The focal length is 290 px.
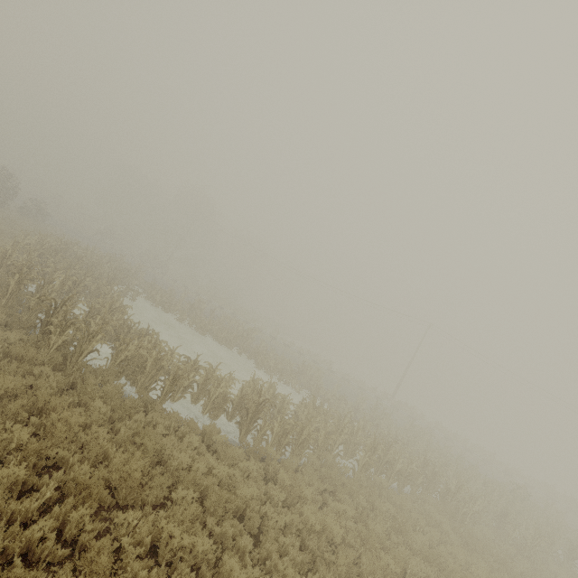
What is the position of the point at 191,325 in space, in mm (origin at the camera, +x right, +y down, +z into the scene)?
(-7889, 2945, 23266)

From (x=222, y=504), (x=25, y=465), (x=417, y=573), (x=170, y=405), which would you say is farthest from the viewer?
(x=170, y=405)

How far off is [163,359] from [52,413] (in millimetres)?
4148

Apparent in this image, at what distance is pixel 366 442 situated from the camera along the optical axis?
42.0ft

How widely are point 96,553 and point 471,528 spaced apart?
1456 cm

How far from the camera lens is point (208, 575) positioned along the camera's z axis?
5086 mm

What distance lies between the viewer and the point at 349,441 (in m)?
13.9

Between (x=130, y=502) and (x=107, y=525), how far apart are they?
489 mm

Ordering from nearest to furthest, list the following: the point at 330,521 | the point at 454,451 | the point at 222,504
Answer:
1. the point at 222,504
2. the point at 330,521
3. the point at 454,451

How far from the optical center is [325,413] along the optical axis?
46.5ft

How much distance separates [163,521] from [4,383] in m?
4.65

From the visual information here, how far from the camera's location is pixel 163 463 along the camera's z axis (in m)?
7.33

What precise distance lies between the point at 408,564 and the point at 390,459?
226 inches

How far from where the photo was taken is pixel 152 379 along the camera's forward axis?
10.1 meters

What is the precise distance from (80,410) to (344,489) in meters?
8.61

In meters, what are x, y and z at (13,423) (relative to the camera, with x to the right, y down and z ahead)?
(-5.67, 2.76, 5.96)

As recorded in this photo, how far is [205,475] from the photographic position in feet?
23.1

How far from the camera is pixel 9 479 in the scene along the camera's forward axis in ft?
15.5

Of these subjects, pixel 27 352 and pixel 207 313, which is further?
pixel 207 313

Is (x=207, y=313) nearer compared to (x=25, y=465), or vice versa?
(x=25, y=465)

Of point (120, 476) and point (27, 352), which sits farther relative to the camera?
point (27, 352)

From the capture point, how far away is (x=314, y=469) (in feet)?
36.0

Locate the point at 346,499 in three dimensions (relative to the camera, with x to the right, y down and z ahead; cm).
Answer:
(195, 716, 981)
